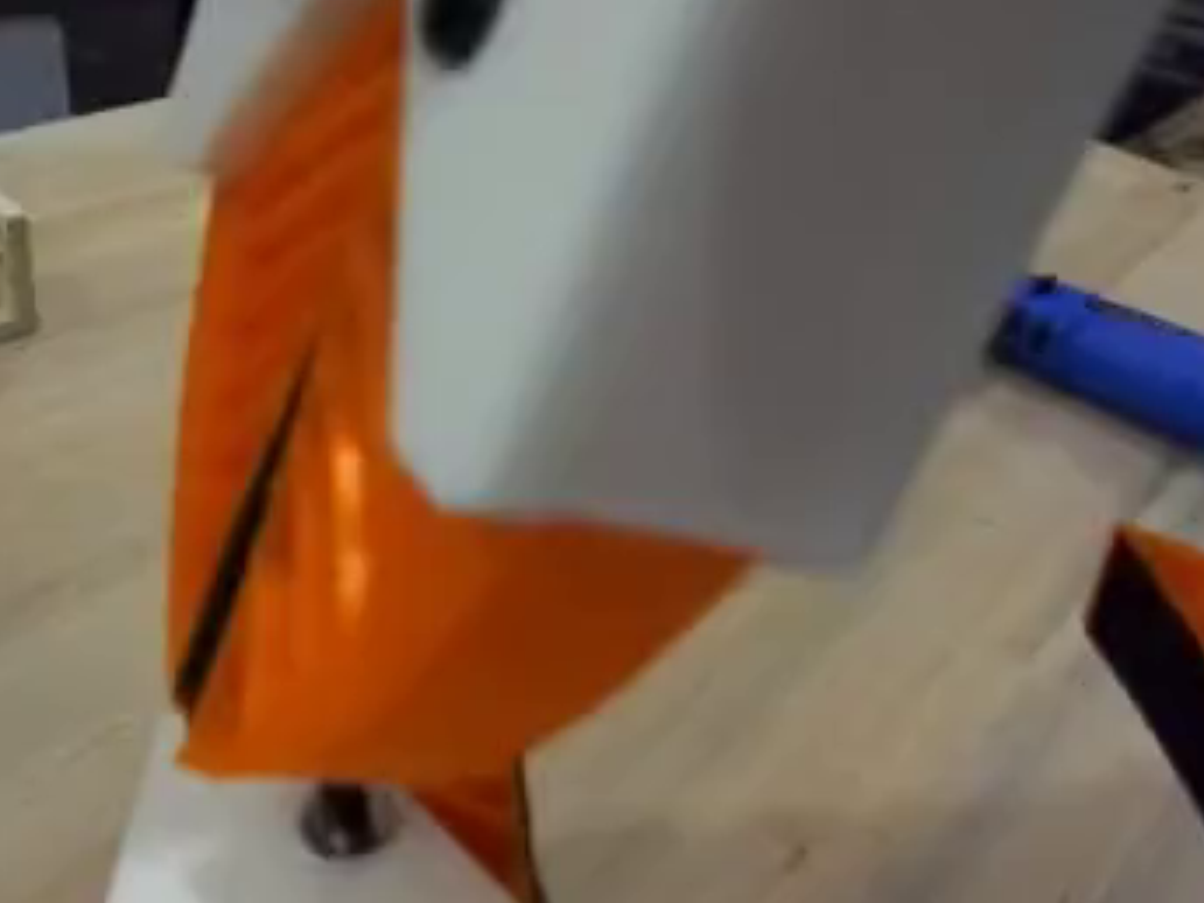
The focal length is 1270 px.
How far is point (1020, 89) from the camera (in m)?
0.085
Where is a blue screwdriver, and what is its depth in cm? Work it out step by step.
Position in the image: (1181, 383)
Endpoints: (1149, 430), (1193, 334)
Apparent size = √((1193 − 1149)² + (430 − 334)²) = 106 px
Physical size ≈ 4.6 cm
Distance = focal length × physical size / apparent size = 1270 × 4.6 / 106 = 55.1 cm
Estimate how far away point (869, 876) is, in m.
0.357
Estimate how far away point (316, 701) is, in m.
0.118
